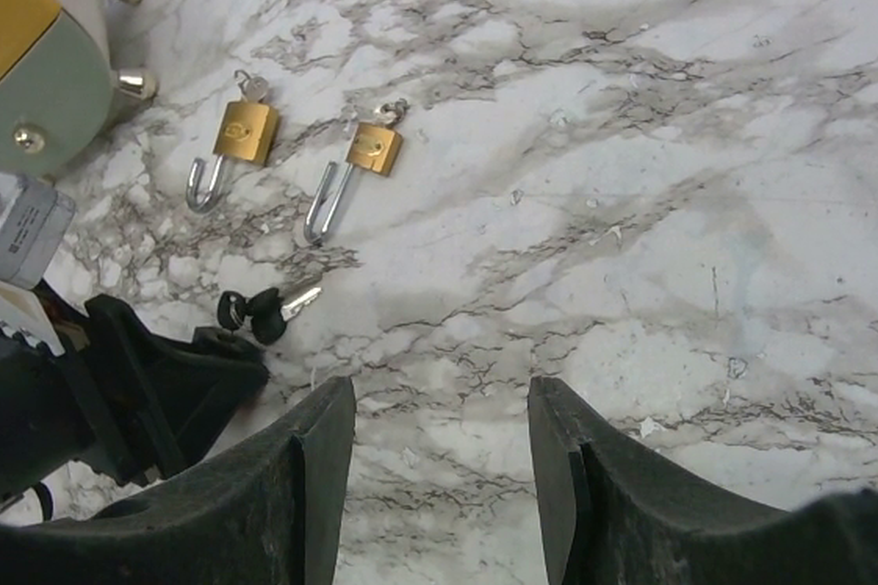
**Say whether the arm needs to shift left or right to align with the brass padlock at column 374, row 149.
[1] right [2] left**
[2]

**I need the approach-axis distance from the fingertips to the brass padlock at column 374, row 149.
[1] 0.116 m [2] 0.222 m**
[2]

